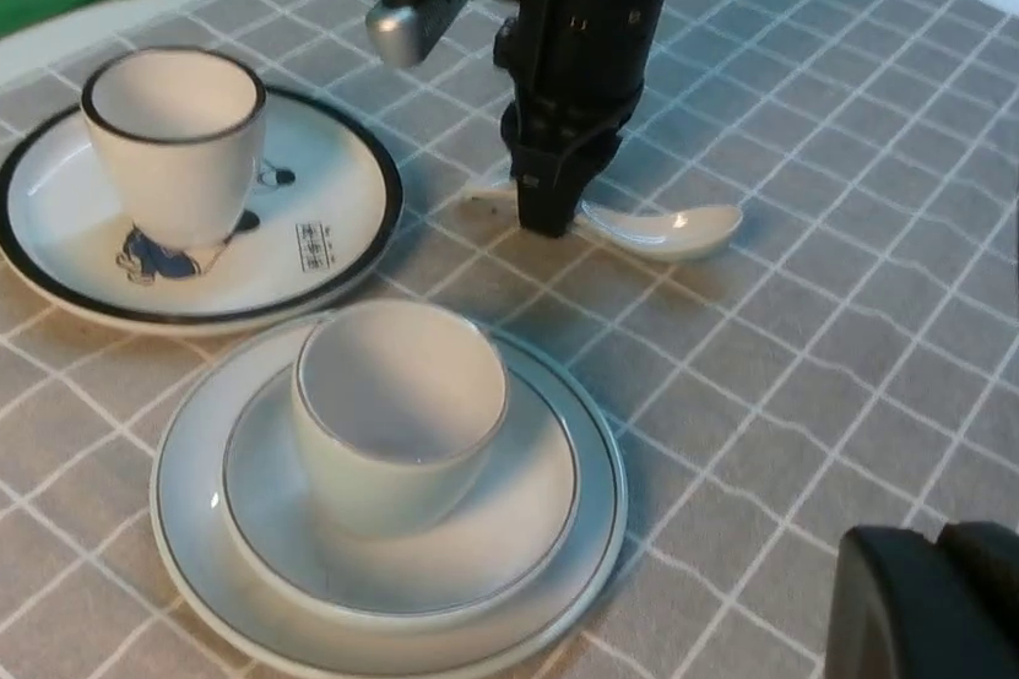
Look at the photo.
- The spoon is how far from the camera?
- The distance between the lens and the spoon is 56.5 centimeters.
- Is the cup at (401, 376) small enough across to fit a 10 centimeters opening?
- Yes.
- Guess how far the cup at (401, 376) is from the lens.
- Measured from the camera, the cup at (401, 376) is 39.4 centimeters away.
